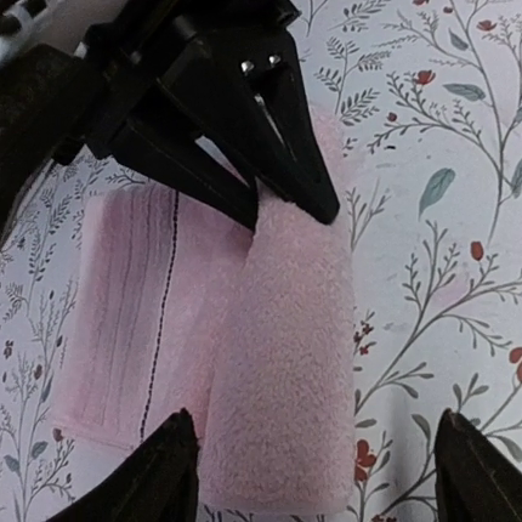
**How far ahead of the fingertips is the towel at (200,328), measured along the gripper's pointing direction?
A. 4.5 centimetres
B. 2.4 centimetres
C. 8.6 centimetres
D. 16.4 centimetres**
C

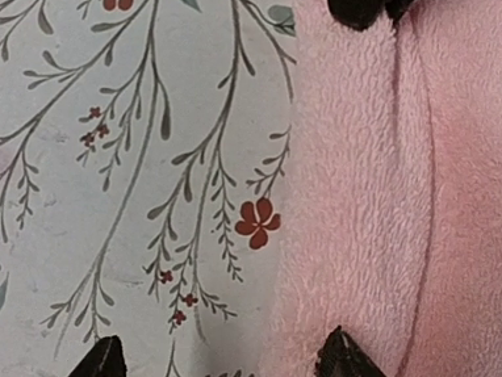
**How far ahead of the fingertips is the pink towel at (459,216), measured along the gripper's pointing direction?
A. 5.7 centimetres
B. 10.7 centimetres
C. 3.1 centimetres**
C

